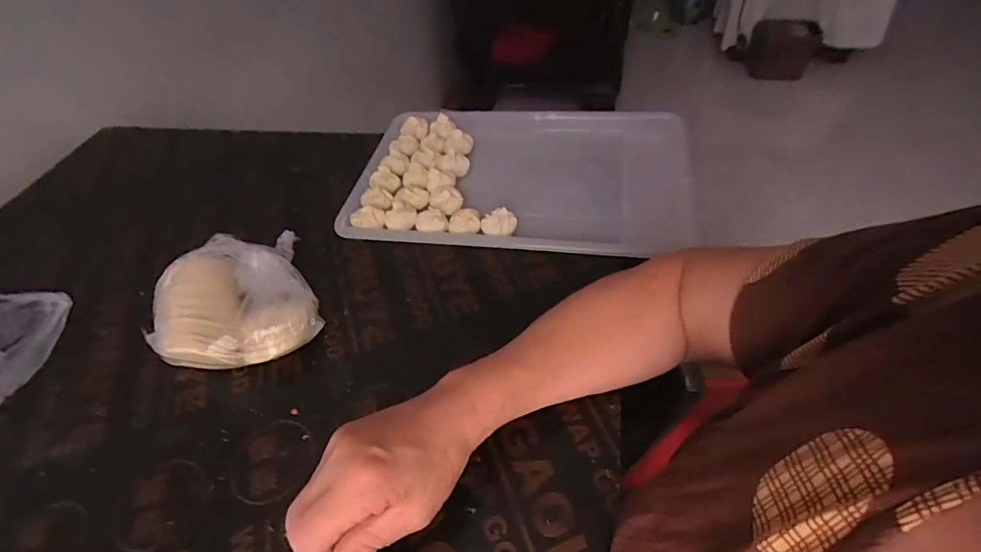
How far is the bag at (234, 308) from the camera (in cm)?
43.4
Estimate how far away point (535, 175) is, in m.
0.516
